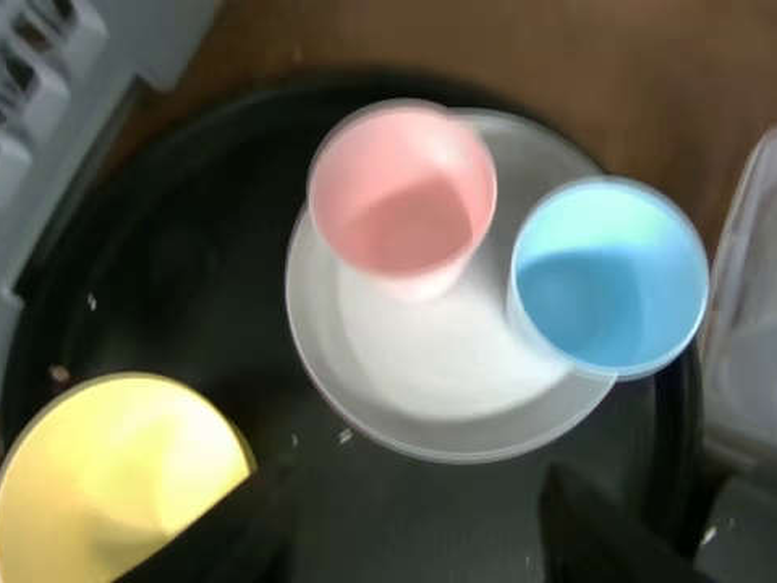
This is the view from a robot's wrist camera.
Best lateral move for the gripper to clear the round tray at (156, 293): right.
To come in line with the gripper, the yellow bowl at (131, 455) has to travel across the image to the right.
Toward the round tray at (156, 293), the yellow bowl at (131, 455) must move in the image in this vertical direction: up.
